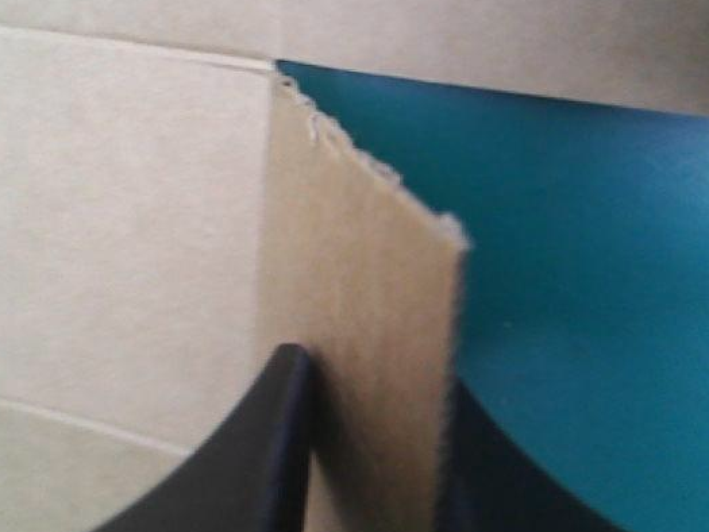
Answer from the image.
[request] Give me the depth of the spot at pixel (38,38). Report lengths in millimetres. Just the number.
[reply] 156
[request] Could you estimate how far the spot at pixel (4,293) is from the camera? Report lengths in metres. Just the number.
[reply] 0.184
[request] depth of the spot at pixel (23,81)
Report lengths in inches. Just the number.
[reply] 6.3
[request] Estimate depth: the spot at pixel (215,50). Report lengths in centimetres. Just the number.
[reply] 14.5
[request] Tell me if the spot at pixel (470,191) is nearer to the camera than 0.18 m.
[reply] Yes.
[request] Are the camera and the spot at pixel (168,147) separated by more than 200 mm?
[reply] No.
